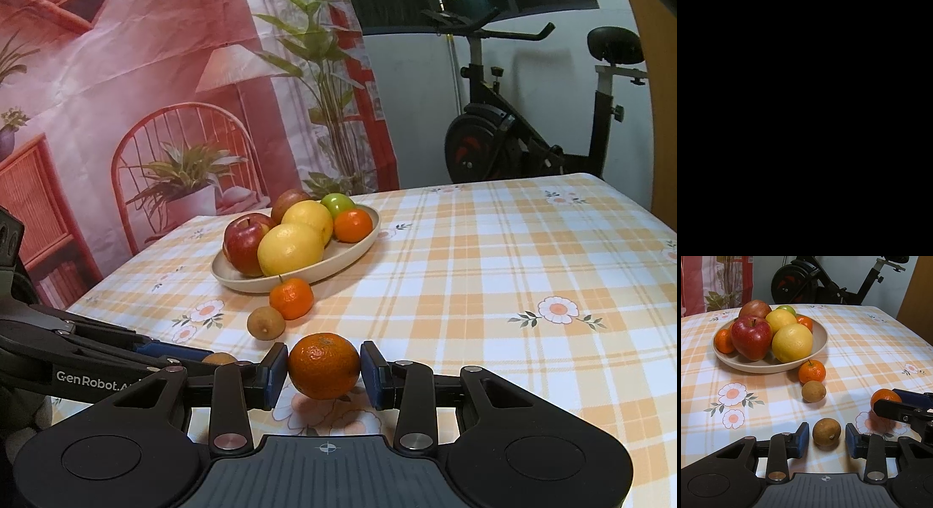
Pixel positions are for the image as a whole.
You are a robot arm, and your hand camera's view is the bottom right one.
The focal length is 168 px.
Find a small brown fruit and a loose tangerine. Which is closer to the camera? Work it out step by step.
Small brown fruit: at (826, 432), depth ≈ 14.7 cm
Loose tangerine: at (812, 371), depth ≈ 20.5 cm
Depths: 14.7 < 20.5
Answer: small brown fruit
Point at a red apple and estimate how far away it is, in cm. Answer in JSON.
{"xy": [752, 337], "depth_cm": 19.3}
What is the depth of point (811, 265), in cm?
102.7
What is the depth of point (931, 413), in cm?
12.3
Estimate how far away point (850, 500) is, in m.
0.047
